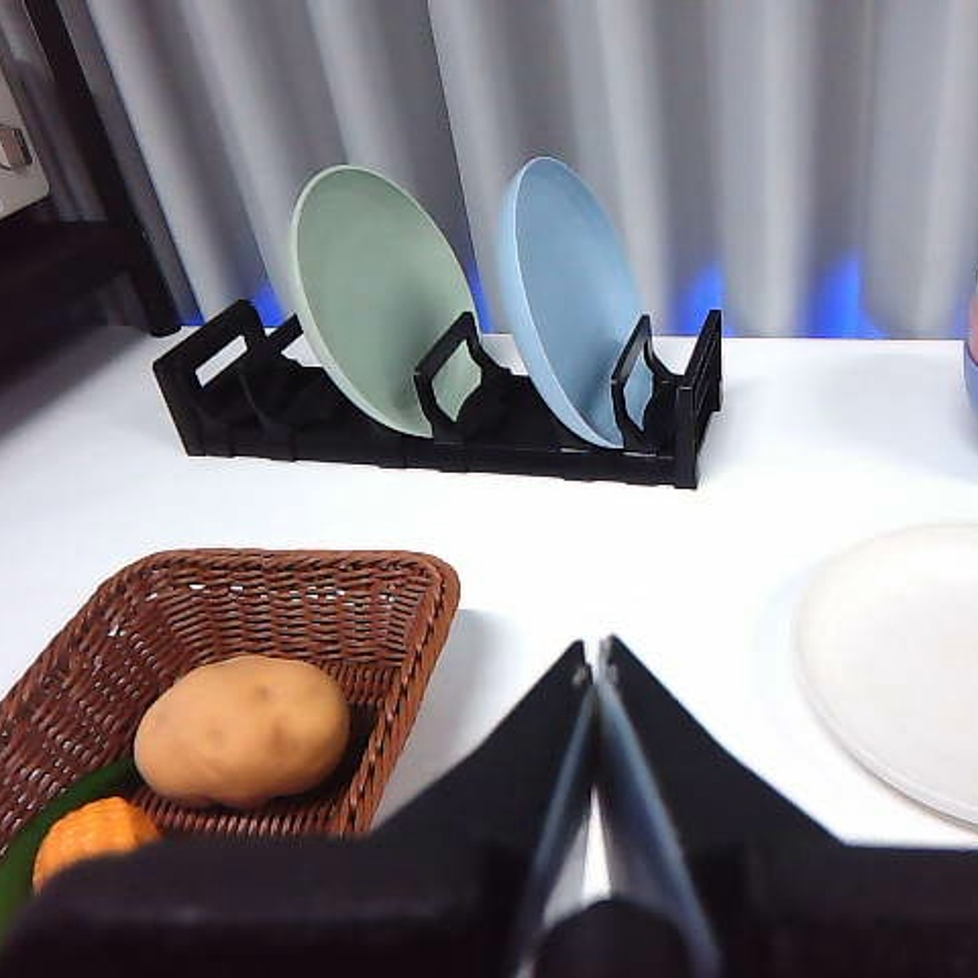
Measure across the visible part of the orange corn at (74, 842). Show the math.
Real size ≈ 4.6 cm
Edges: (35, 859), (145, 812)
Size in pixels = √((145 - 35)² + (859 - 812)²) = 120 px
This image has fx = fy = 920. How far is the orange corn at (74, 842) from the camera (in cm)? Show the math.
Depth = focal length × real size / size in pixels = 920 × 4.6 / 120 = 35.3 cm
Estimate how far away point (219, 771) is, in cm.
38.5
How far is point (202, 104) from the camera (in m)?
0.81
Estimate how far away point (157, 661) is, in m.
0.47
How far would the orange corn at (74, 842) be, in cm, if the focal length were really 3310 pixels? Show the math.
Depth = focal length × real size / size in pixels = 3310 × 4.6 / 120 = 126.9 cm
